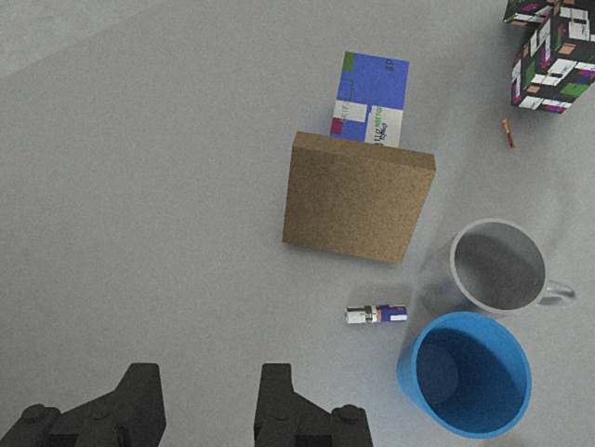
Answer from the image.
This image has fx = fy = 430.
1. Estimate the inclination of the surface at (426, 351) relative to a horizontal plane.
0 deg
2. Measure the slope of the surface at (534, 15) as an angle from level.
57 deg
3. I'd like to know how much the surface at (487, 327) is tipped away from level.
82 deg
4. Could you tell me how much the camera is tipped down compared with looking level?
70 deg
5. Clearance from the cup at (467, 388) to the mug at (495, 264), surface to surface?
0.3 inches
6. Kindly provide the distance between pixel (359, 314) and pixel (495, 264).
4.9 inches
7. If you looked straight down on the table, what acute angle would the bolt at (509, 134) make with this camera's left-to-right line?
85 deg
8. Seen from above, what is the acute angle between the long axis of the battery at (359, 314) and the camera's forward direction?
86 deg
